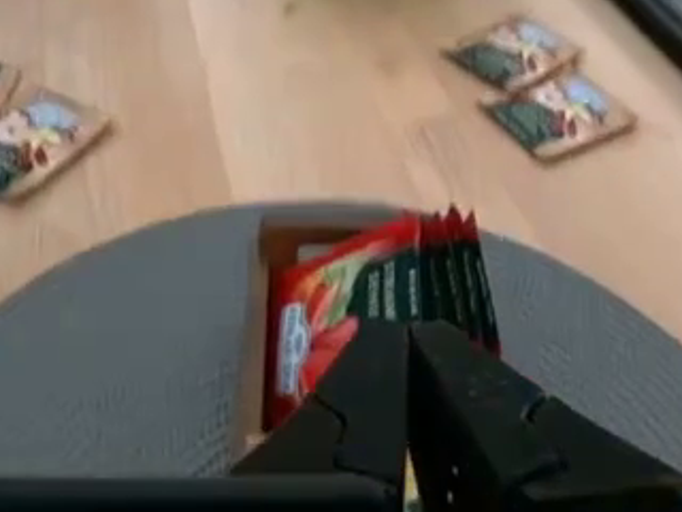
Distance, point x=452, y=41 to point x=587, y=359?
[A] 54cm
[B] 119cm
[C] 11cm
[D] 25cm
D
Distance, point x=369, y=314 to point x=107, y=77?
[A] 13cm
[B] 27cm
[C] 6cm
B
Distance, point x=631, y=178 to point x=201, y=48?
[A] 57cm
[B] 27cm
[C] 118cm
B
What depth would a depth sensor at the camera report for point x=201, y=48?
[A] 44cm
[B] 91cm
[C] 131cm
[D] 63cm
A
